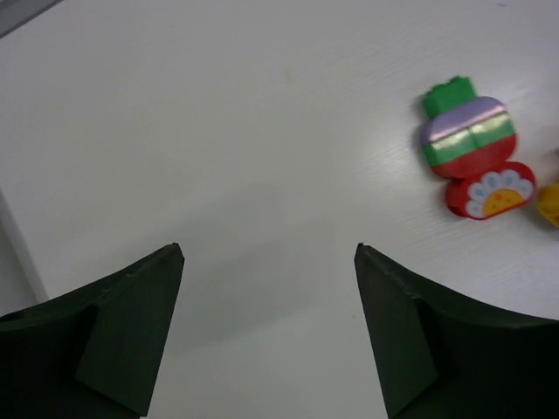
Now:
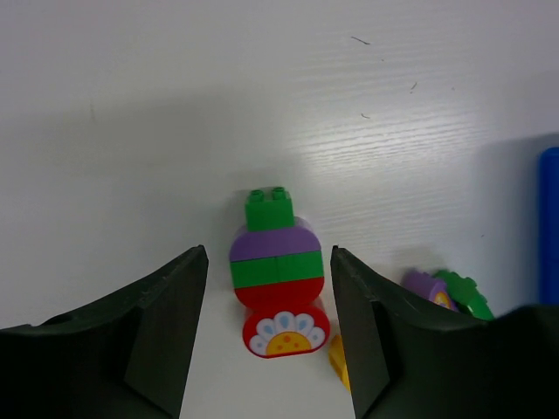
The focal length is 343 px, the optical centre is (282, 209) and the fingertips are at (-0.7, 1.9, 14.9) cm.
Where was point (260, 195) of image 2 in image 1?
[435, 90]
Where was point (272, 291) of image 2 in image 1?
[473, 158]
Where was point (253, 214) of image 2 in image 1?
[435, 101]
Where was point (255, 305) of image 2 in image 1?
[460, 174]
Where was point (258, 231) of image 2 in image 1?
[446, 112]
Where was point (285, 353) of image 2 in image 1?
[500, 211]
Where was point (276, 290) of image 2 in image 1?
[476, 155]
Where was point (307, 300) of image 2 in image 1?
[508, 157]
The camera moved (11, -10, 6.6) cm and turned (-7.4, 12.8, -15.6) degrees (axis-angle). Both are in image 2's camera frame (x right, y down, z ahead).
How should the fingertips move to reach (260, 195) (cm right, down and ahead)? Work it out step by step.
Same point in image 1: (435, 90)
Lens distortion: small
With the camera's turn undone = (435, 90) rotated by (7.4, -12.8, 15.6) degrees = (386, 85)
Shift in x = 386 - 260 = 126 px
Pixels from centre = 386 - 282 = 104 px
Depth = (focal length * move right - pixels from centre * move ahead) / shift = (343 * 11 - 104 * 6.6) / 126 = (3773 - 686.4) / 126 = 3086.6 / 126 = 24.5 cm
Right of the camera = (x - centre x) * depth / focal length = (260 - 282) * 24.5 / 343 = -1.6 cm
Down from the camera = (y - centre y) * depth / focal length = (195 - 209) * 24.5 / 343 = -1.0 cm
Offset = (right, down, depth) - fingertips = (-1.6, -1.0, 24.5) - (-0.7, 1.9, 14.9) = (-0.9, -2.9, 9.6) cm
Would the fingertips close on that exact spot? no
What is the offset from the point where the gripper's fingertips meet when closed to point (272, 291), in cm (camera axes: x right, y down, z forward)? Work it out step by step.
Same point in image 1: (473, 158)
Lens distortion: small
With the camera's turn undone = (473, 158) rotated by (7.4, -12.8, 15.6) degrees = (397, 159)
Shift in y = 159 - 291 = -132 px
Pixels from centre = 159 - 209 = -50 px
Depth = (focal length * move down - pixels from centre * move ahead) / shift = (343 * (-10) - (-50) * 6.6) / (-132) = (-3430 - (-330)) / (-132) = -3100 / (-132) = 23.5 cm
Right of the camera = (x - centre x) * depth / focal length = (272 - 282) * 23.5 / 343 = -0.7 cm
Down from the camera = (y - centre y) * depth / focal length = (291 - 209) * 23.5 / 343 = 5.6 cm
Offset = (right, down, depth) - fingertips = (-0.7, 5.6, 23.5) - (-0.7, 1.9, 14.9) = (0.0, 3.7, 8.6) cm
Would the fingertips close on that exact spot? no
